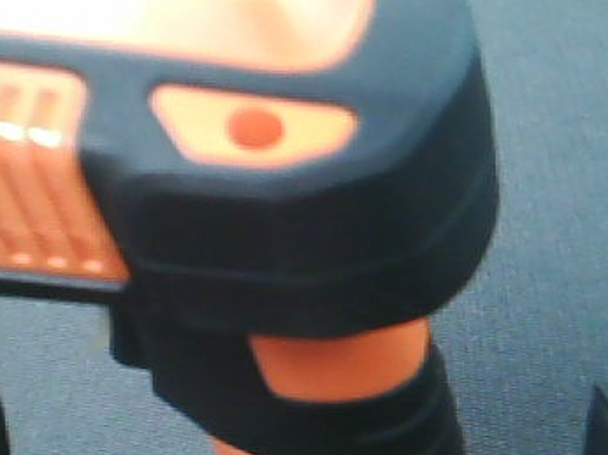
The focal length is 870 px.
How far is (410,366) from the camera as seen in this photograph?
13.2 cm

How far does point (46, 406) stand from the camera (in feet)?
1.021

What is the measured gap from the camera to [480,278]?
30.6 centimetres

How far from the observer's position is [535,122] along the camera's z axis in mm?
376

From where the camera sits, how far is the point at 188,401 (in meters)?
0.139

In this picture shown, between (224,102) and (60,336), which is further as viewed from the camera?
(60,336)

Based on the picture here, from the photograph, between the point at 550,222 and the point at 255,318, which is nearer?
the point at 255,318

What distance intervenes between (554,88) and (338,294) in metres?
0.317

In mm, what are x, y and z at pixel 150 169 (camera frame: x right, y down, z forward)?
(-18, -7, 100)

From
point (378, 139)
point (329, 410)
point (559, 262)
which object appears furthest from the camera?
point (559, 262)

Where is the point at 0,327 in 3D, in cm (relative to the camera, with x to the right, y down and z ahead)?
(-12.4, 4.1, 35.9)

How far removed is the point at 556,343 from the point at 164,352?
0.173 m

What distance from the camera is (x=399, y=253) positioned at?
4.26 inches

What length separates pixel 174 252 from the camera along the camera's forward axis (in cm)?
10.6

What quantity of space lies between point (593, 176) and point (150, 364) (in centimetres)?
24.1

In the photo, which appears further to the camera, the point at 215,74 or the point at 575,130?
the point at 575,130

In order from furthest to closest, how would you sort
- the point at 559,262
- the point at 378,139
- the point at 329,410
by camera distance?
the point at 559,262 → the point at 329,410 → the point at 378,139

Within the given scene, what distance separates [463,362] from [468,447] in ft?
0.107

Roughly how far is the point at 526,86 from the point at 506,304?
5.77 inches

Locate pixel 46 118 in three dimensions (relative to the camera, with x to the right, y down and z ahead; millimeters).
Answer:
(-30, -13, 103)

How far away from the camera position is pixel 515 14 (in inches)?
18.26

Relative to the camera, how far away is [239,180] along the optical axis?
10.0cm
